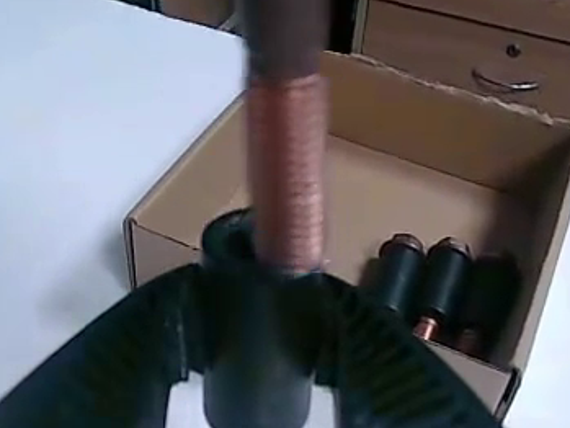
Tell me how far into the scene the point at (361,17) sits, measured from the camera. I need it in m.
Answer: 1.276 m
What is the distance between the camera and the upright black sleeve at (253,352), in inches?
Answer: 4.7 in
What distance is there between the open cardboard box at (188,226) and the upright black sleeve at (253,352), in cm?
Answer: 21.6 cm
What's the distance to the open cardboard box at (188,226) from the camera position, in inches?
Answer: 13.0 in
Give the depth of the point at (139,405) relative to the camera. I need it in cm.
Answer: 9.7 cm
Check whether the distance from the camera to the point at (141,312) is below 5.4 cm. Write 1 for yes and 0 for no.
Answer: 0
